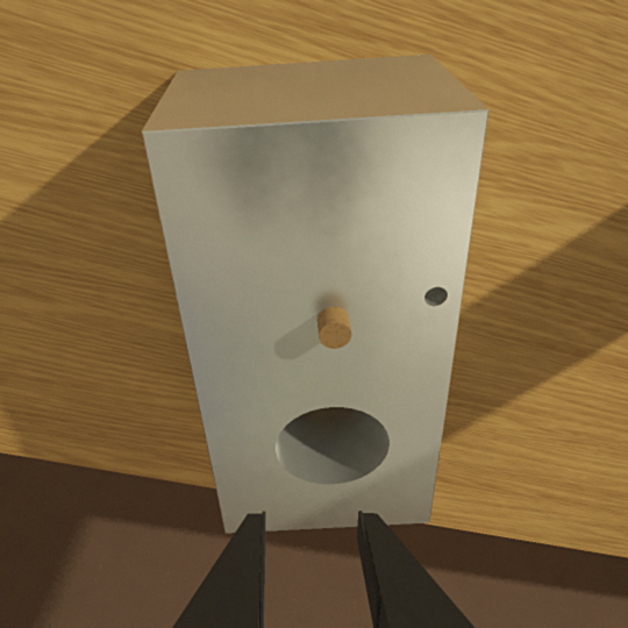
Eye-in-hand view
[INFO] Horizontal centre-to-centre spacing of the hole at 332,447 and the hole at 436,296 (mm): 85 mm
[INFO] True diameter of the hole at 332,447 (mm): 49 mm
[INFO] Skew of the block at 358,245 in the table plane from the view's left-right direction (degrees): 88 degrees
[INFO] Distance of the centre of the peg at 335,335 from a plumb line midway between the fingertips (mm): 12 mm
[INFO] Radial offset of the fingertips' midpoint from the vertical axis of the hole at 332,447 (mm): 68 mm
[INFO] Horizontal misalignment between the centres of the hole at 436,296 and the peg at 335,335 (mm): 37 mm
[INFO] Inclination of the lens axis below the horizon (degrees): 54 degrees
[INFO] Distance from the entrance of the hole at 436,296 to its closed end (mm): 6 mm
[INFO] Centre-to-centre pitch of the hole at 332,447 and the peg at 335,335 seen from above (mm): 69 mm
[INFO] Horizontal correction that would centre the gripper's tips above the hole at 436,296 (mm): 50 mm
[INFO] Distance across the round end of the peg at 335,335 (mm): 12 mm
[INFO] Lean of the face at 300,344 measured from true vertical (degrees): 90 degrees
